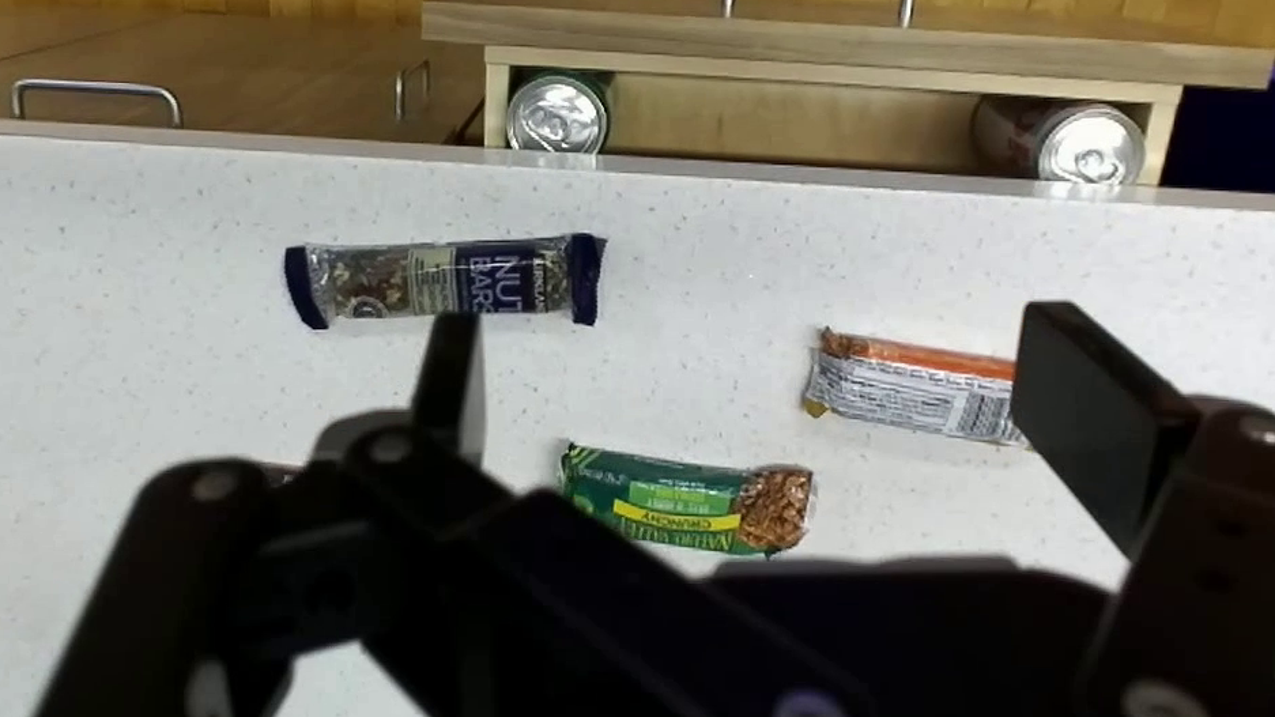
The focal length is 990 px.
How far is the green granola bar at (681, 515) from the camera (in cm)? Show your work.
True span ≈ 4.3 cm
Edges: (679, 545), (687, 463)
Apparent span = sqrt((687 - 679)^2 + (545 - 463)^2) = 82 px
Depth = focal length * true span / apparent span = 990 * 4.3 / 82 = 51.9 cm
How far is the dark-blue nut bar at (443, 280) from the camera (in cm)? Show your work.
True span ≈ 16.2 cm
Edges: (285, 284), (599, 278)
Apparent span = sqrt((599 - 285)^2 + (284 - 278)^2) = 314 px
Depth = focal length * true span / apparent span = 990 * 16.2 / 314 = 51.1 cm
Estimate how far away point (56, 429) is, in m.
0.551
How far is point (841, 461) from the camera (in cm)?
52.8
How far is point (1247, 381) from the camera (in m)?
0.499
